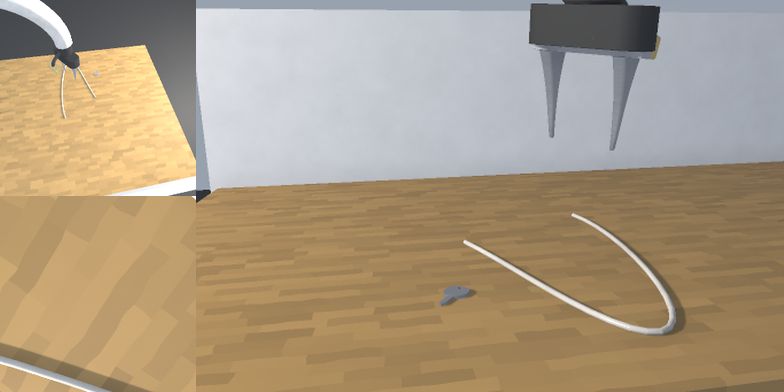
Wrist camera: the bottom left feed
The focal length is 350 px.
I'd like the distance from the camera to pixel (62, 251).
~21.6 cm
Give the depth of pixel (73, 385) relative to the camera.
~23.9 cm
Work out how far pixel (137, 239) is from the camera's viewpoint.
~20.6 cm
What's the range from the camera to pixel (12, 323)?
~23.8 cm
